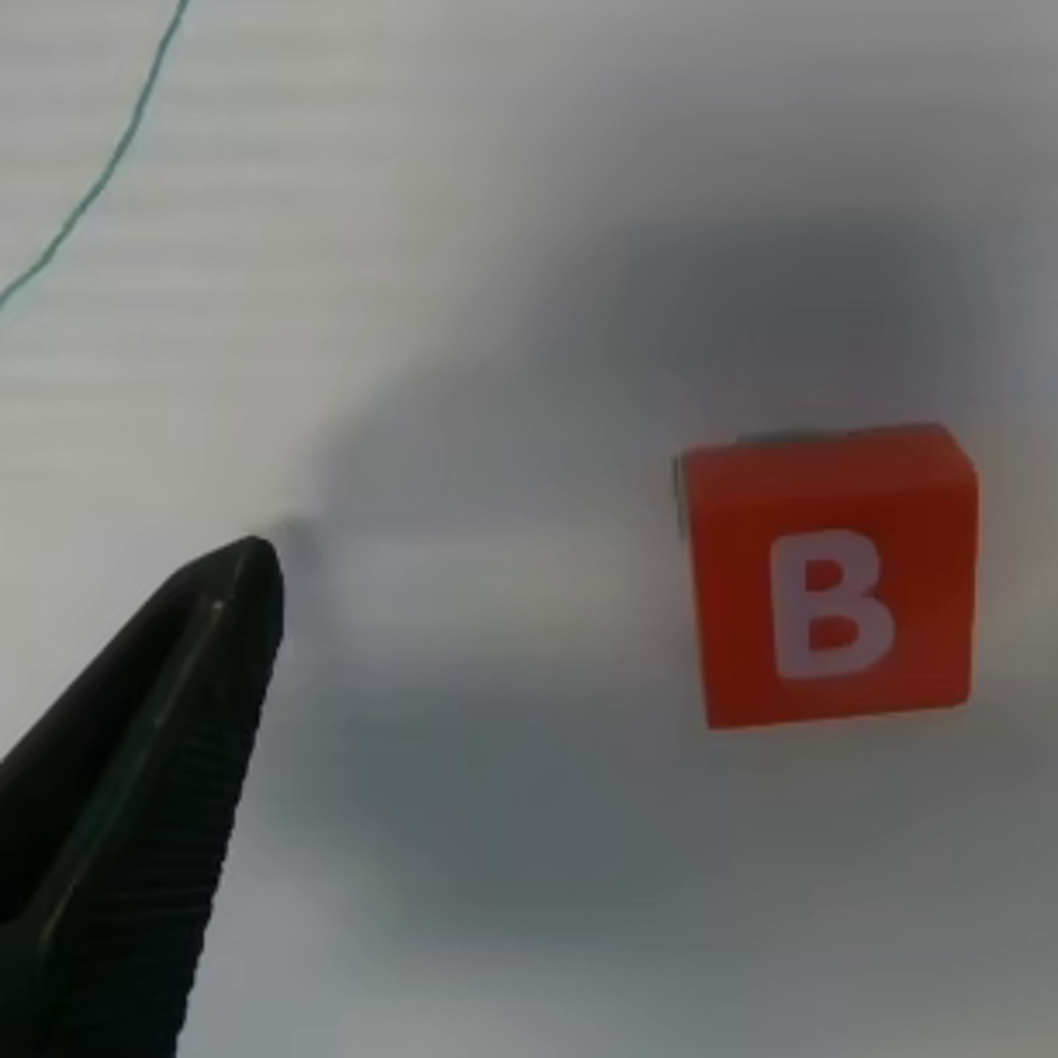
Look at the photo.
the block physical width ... 2.9 cm.
